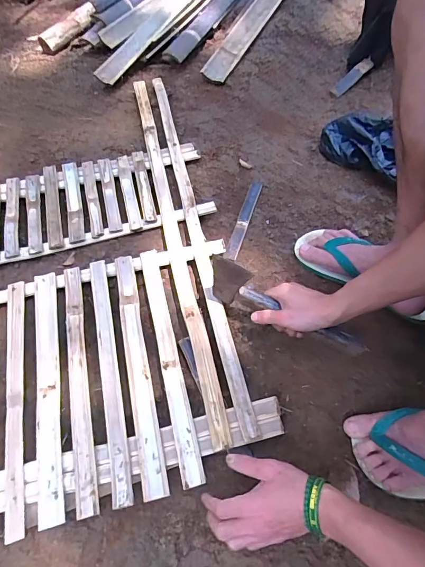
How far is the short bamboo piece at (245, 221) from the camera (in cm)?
78.7
